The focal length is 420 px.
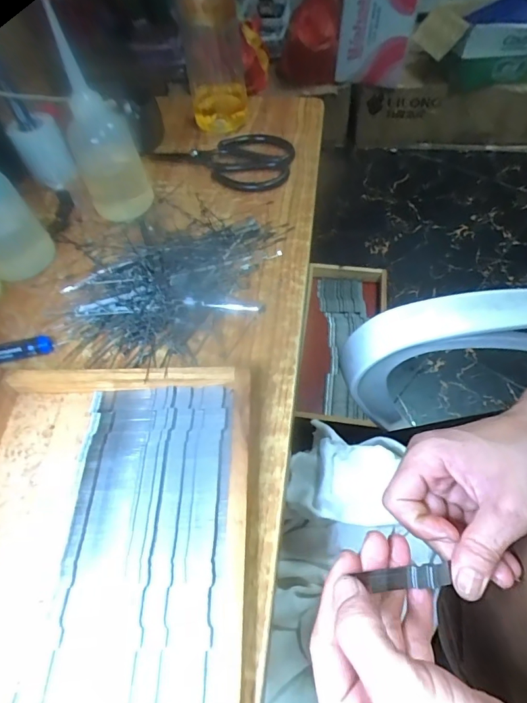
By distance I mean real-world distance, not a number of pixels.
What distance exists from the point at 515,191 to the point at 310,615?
1.761 metres

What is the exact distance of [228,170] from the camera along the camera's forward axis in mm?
498

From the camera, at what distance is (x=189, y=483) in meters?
0.287

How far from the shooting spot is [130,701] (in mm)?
223

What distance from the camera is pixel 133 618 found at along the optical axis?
24.2 cm

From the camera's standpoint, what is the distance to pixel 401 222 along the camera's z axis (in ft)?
5.075

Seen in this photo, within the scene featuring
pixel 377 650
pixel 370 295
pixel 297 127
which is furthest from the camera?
pixel 370 295

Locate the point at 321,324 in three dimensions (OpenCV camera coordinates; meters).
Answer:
(0.147, -0.068, 1.070)

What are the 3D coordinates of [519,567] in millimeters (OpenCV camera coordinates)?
(165, 138, 276)

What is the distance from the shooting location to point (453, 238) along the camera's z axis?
1483mm

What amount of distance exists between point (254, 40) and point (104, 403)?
1.786 metres

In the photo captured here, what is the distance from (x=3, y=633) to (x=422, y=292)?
1.330 meters

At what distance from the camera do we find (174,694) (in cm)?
22.5

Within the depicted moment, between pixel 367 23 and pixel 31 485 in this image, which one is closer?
pixel 31 485

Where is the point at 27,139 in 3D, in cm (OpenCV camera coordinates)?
(-26.7, -23.9, 47.4)

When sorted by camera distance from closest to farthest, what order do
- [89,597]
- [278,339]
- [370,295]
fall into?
[89,597] → [278,339] → [370,295]

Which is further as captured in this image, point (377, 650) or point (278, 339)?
point (278, 339)

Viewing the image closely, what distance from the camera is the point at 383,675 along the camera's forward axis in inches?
7.43

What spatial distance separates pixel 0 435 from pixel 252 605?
21.6 centimetres

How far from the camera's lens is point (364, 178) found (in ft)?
5.660

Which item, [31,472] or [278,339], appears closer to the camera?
[31,472]

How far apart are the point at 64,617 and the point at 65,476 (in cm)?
8.6

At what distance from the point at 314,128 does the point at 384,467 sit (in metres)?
0.426
